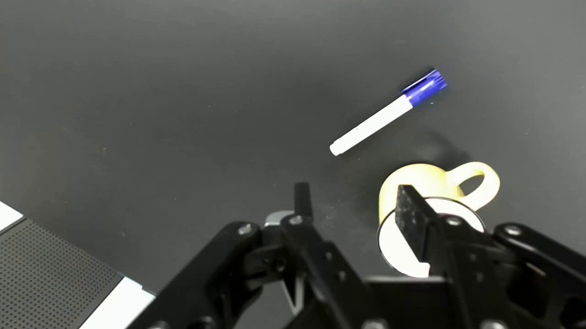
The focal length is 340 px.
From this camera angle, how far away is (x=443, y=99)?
0.34 metres

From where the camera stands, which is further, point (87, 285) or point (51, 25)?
point (87, 285)

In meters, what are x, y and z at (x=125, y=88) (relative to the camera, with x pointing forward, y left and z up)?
(0.402, 0.202, 0.093)

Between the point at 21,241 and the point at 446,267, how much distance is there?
1091mm

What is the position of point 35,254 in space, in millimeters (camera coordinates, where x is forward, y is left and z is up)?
(874, 672, -229)

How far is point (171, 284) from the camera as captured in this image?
0.09 metres

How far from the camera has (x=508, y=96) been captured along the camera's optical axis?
33.1 centimetres

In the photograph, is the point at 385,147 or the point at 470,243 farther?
the point at 385,147

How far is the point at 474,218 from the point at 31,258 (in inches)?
40.20

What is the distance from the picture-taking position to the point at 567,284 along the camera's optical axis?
97 millimetres

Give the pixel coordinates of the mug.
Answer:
(414, 178)

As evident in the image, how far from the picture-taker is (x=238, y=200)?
1.458 ft

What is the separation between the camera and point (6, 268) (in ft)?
2.67

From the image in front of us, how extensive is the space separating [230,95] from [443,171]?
252 millimetres

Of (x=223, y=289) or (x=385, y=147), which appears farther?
(x=385, y=147)

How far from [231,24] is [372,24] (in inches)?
5.62

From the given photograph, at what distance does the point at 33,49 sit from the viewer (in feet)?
1.32

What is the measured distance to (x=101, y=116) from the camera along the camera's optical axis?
1.395 ft
